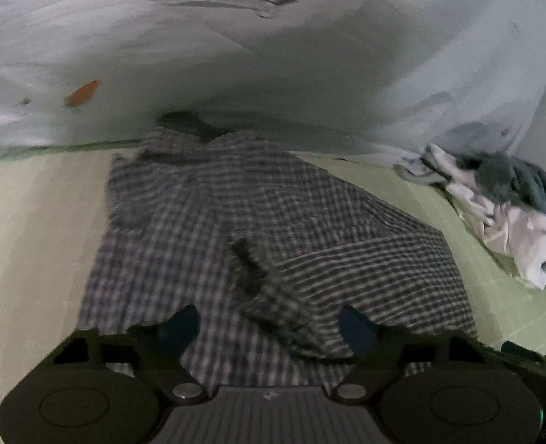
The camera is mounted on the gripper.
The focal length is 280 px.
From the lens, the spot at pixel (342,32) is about 11.7 inches away.
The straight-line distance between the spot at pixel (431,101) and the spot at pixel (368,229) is 11.6 inches.
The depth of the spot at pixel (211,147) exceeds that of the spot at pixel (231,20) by 4.5 inches.
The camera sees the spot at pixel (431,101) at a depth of 16.0 inches.
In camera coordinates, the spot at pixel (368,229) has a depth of 12.7 inches.
